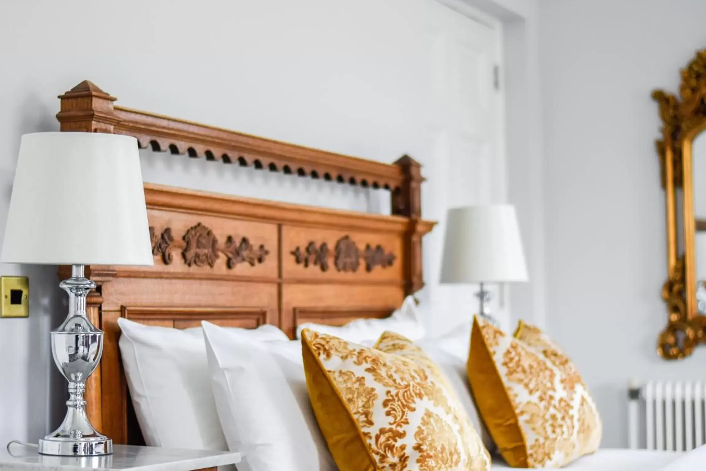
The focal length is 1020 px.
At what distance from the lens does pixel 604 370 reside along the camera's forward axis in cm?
464

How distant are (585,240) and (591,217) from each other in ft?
0.36

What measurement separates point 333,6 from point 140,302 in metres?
1.42

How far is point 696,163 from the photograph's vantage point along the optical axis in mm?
4444

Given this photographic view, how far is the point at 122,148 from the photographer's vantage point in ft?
6.70

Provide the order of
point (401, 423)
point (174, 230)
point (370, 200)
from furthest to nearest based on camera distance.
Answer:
point (370, 200) > point (174, 230) > point (401, 423)

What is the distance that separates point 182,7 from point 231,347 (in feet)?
3.38

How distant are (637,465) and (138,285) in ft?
4.57

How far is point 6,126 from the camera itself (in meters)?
2.21

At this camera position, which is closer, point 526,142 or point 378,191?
point 378,191

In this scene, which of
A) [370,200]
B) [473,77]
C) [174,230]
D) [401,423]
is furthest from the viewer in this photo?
[473,77]

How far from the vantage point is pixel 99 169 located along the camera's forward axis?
199 centimetres

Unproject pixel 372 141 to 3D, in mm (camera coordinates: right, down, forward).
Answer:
(68, -332, 3589)

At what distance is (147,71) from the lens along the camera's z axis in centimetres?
262

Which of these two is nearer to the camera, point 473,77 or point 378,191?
point 378,191

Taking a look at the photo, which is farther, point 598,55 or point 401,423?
point 598,55

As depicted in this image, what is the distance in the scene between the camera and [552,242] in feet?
15.8

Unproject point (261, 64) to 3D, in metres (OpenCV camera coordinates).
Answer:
(-0.28, -0.51, 3.05)

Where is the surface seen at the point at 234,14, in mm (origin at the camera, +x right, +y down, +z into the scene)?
(-343, -641, 2951)

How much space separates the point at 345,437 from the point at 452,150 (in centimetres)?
238

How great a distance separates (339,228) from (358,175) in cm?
23

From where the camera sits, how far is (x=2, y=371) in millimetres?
2168

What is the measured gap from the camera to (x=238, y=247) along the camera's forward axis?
8.99 ft
